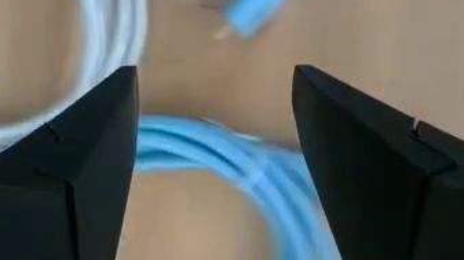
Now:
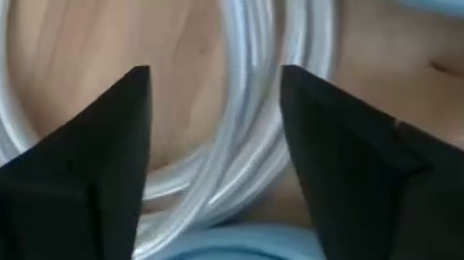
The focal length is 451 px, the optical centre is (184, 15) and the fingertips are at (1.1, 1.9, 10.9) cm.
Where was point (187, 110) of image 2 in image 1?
[60, 66]
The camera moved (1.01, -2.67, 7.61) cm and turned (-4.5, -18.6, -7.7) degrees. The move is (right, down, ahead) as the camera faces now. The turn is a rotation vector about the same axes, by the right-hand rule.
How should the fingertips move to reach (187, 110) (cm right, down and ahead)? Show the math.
In image 1: (60, 66)
Lens distortion: small
Without the rotation = (60, 66) rotated by (4.5, 18.6, 7.7) degrees = (206, 22)
Disparity in y = 22 - 110 = -88 px
Pixels from centre = 22 - 15 = 7 px
Depth = (focal length × move down - pixels from centre × move ahead) / disparity = (451 × (-2.67) - 7 × 7.61) / (-88) = (-1204.17 - 53.27) / (-88) = -1257.44 / (-88) = 14.3 cm
Right of the camera = (x - centre x) × depth / focal length = (187 - 184) × 14.3 / 451 = 0.1 cm
Down from the camera = (y - centre y) × depth / focal length = (110 - 15) × 14.3 / 451 = 3.0 cm
Offset = (right, down, depth) - fingertips = (0.1, 3.0, 14.3) - (1.1, 1.9, 10.9) = (-1.0, 1.1, 3.4) cm
Between the fingers? no
